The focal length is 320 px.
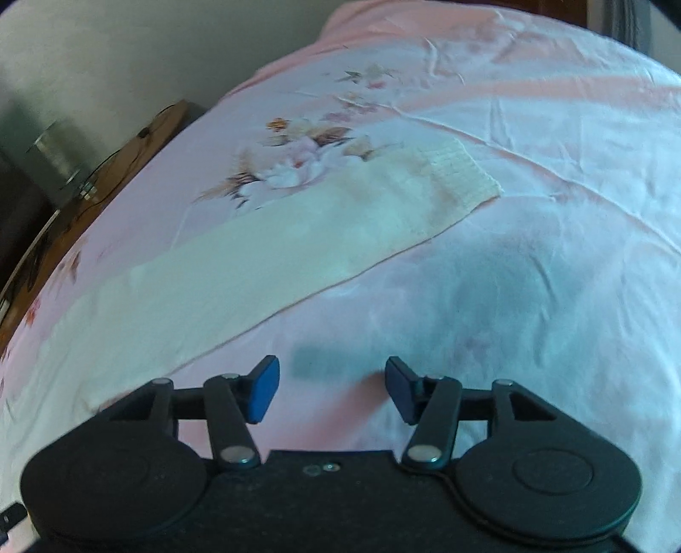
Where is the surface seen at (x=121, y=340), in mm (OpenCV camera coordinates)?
(-190, 45, 233)

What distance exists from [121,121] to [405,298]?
1.131 m

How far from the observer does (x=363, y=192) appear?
0.226 metres

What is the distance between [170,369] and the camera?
20.0 centimetres

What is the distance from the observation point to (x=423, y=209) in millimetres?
200

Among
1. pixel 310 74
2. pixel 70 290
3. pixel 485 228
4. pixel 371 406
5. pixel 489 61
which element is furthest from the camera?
pixel 310 74

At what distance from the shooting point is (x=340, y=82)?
0.343 meters

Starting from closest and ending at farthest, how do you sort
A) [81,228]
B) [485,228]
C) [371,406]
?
[371,406], [485,228], [81,228]

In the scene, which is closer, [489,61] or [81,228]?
[489,61]

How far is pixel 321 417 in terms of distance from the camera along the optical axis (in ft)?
0.506

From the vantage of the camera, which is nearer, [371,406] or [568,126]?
[371,406]

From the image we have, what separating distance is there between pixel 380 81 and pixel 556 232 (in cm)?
27.4

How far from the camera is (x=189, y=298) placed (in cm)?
23.0

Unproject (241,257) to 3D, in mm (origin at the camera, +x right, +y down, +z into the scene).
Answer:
(-71, -25, 233)

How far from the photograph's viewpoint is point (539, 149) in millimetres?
197

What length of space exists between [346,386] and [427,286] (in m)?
0.071

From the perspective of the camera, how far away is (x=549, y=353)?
5.15 inches

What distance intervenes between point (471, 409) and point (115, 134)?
1.202 m

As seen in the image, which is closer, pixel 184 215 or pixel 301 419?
pixel 301 419

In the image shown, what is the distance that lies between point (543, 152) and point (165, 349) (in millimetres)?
331

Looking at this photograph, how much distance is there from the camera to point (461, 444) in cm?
12.3

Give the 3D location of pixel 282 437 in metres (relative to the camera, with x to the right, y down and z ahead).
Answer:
(-0.028, 0.079, 0.154)

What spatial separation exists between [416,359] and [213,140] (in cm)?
37.5
